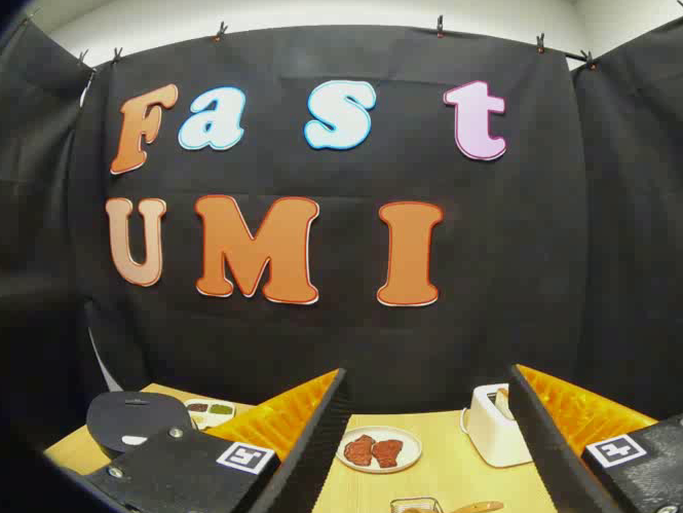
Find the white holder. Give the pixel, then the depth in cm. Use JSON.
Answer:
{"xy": [494, 438], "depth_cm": 48.1}

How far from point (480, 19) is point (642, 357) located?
1.675m

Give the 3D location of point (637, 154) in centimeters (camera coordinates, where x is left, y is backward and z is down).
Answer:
(-79.1, -57.9, -30.7)

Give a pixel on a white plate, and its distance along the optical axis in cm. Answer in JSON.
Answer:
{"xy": [378, 449], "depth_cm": 61.7}

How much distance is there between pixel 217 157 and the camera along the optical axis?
2.751 ft

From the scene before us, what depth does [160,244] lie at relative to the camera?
34.49 inches

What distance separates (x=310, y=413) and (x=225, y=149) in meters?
0.878

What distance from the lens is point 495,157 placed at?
777 mm

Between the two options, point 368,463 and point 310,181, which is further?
point 310,181

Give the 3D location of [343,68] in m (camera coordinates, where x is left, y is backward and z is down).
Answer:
(0.027, -0.796, -0.598)

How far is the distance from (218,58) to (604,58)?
130.7 cm

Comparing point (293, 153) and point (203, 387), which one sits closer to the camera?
point (293, 153)

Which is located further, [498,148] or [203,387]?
[203,387]

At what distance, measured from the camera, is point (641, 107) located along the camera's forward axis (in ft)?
1.755

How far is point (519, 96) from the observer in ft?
2.498

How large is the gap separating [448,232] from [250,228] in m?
0.514

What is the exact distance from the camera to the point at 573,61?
767mm

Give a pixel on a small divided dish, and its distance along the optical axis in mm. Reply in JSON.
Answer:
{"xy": [211, 411], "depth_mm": 767}

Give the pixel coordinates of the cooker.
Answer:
(137,418)

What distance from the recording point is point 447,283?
80.5 centimetres

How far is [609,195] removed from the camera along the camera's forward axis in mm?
695
